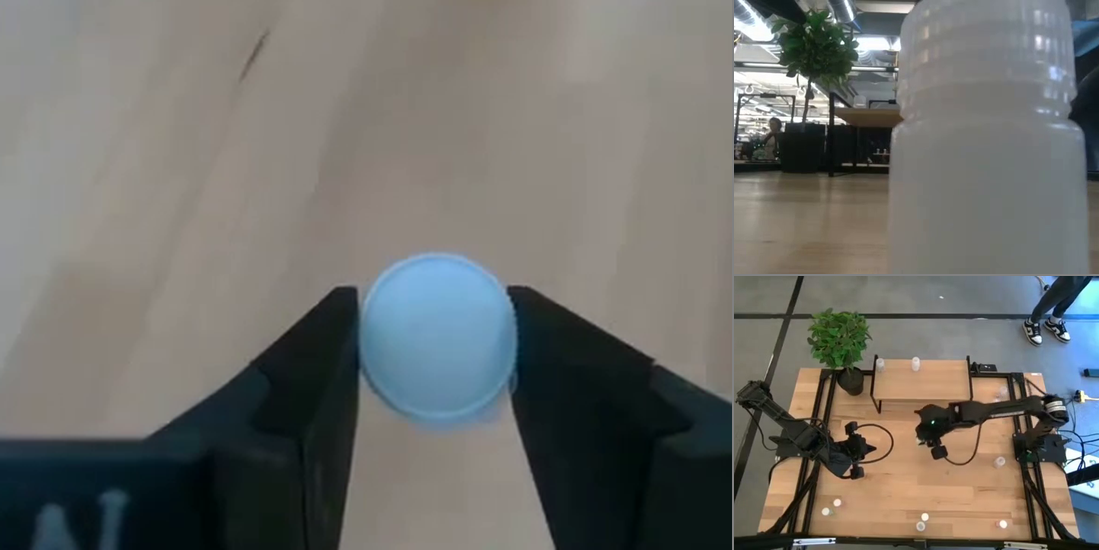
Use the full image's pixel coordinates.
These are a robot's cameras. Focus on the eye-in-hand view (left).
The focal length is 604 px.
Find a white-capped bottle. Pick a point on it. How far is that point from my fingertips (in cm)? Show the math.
Where the fingertips would meet: pixel (439, 321), depth ≈ 10.9 cm
White-capped bottle: pixel (436, 335), depth ≈ 9.5 cm
Ahead = object depth - fingertip depth = 9.5 - 10.9 = -1.4 cm
Right of the fingertips ≈ -0.2 cm
Down from the fingertips ≈ 0.0 cm
Distance = sqrt(ahead^2 + right^2 + down^2) = sqrt((-1.4)^2 + (-0.2)^2 + 0.0^2) = 1.4 cm
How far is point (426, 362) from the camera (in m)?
0.095
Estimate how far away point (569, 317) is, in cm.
9.3
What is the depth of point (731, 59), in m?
0.312
